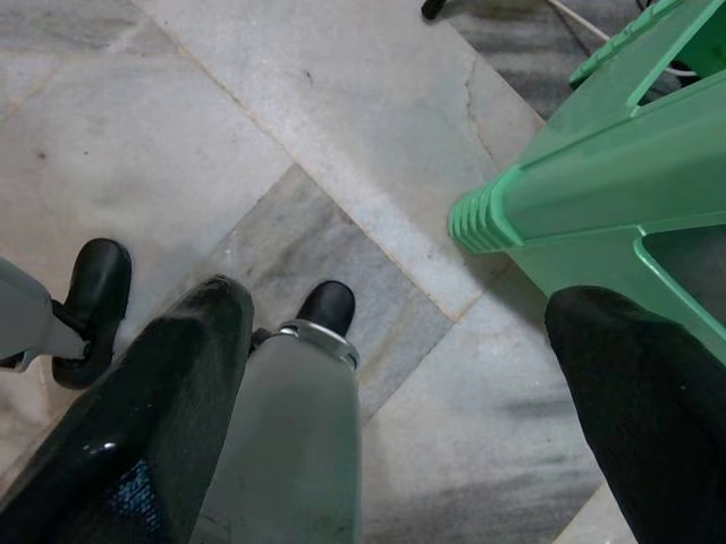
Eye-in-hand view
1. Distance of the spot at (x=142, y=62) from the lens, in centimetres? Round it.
61 cm
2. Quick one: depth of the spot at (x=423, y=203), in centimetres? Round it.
64 cm
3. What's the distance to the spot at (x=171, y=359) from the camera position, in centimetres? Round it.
7 cm
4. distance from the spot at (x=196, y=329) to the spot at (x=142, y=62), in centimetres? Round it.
66 cm
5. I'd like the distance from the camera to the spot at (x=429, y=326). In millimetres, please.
638 mm
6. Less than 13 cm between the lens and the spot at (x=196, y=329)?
yes
